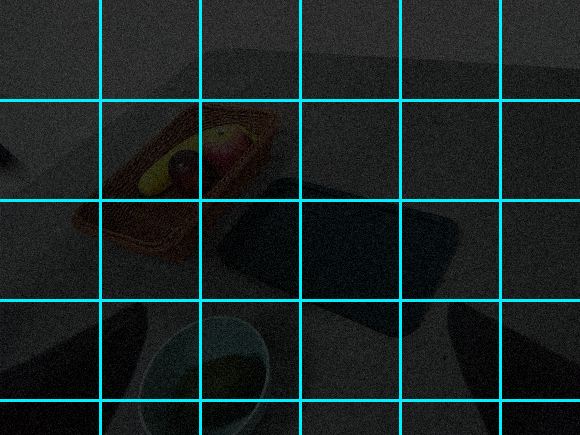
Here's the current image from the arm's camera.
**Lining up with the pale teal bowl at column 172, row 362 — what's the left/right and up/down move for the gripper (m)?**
0.119m left and 0.200m down in the gripper's frame.

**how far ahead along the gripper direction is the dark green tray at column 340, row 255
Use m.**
It's 0.333m.

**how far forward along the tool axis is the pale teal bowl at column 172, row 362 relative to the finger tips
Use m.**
Still 0.210m.

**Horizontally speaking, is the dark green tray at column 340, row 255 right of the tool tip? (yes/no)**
Yes

